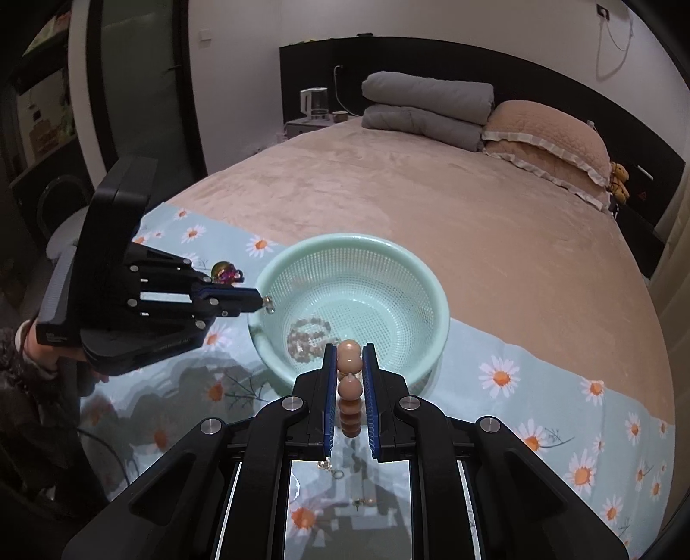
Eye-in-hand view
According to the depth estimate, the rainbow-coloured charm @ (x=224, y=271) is 38.6 cm from the camera.
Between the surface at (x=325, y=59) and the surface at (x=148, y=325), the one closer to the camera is the surface at (x=148, y=325).
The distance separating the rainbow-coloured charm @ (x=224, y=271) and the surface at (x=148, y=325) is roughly 27.3 cm.
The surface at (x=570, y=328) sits 31.3 cm from the camera.
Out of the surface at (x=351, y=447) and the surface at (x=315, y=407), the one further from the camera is the surface at (x=351, y=447).
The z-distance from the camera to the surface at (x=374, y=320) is 33.7 cm.
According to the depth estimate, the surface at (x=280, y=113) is 184.2 cm from the camera.
